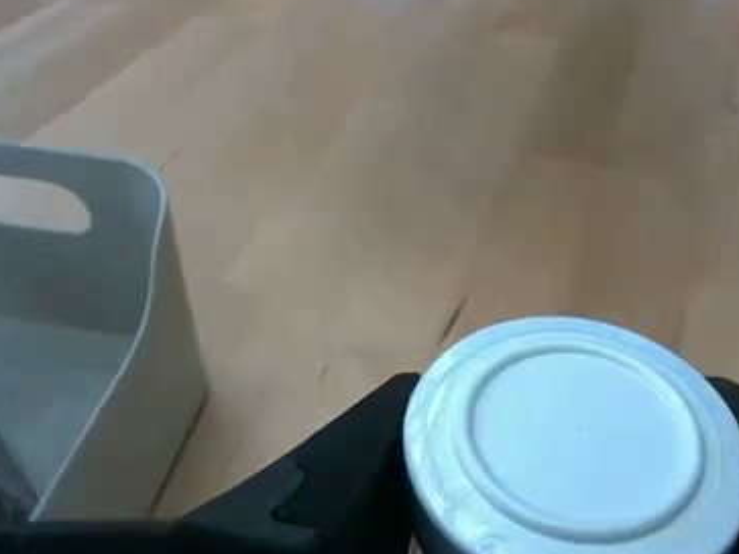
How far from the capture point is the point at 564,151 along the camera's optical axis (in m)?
0.34

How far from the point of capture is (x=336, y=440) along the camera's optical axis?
0.266 feet

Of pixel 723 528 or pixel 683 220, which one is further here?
pixel 683 220

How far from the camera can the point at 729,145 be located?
336mm

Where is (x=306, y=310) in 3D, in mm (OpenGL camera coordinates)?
(-24, -14, -275)

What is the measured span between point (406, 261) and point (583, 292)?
7.8cm

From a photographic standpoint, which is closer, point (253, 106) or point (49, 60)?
point (253, 106)

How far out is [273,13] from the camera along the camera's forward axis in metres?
0.46

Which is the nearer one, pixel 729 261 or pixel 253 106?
pixel 729 261

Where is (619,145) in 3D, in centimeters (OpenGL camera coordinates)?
(13.5, 7.1, -34.1)

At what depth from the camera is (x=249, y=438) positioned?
0.24 m

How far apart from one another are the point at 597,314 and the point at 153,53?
0.31 meters

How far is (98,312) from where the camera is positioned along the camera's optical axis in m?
0.26

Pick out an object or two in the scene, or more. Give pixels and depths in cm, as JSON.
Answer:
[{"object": "white-capped jar", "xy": [577, 453], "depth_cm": 7.8}]

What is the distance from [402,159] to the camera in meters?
0.34

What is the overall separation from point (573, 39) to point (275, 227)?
0.814ft

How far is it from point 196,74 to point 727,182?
0.992 feet

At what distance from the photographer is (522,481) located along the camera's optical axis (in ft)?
0.25
